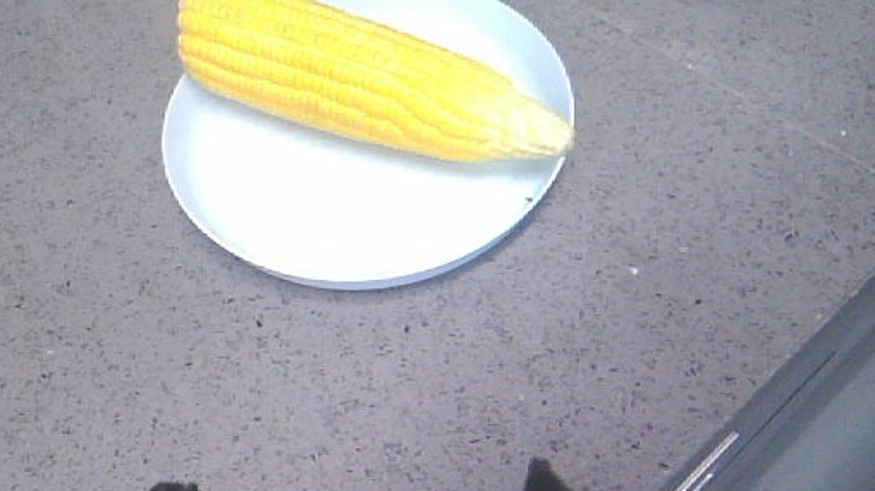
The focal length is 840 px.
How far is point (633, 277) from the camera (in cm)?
34.0
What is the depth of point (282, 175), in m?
0.384
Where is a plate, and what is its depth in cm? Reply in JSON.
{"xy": [324, 210], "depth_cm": 37.1}
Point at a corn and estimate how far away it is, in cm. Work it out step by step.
Pixel: (332, 71)
Edges: (179, 17), (565, 150)
Size in the image = √((565 - 179)² + (150 - 17)²) = 408 px
Actual size ≈ 17.8 cm
Depth = focal length × actual size / size in the image = 840 × 17.8 / 408 = 36.6 cm
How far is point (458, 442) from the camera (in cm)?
31.3
